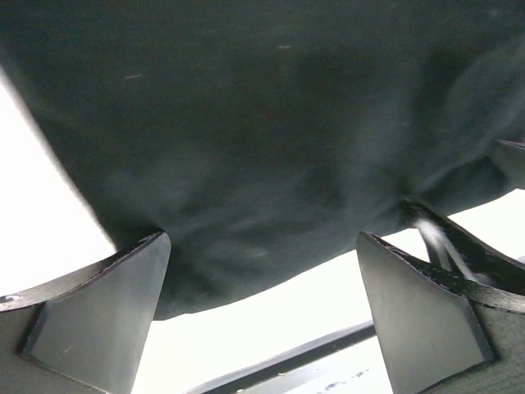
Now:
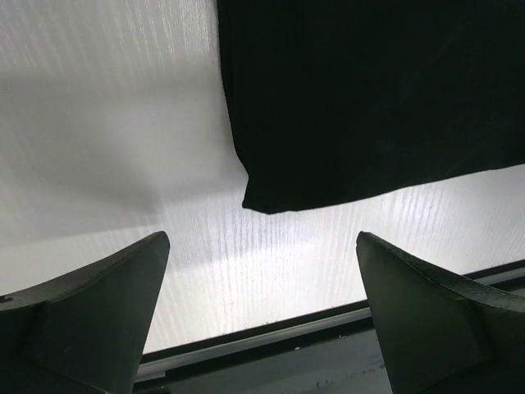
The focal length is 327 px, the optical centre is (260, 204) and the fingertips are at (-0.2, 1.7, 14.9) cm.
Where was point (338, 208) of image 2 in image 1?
[230, 305]
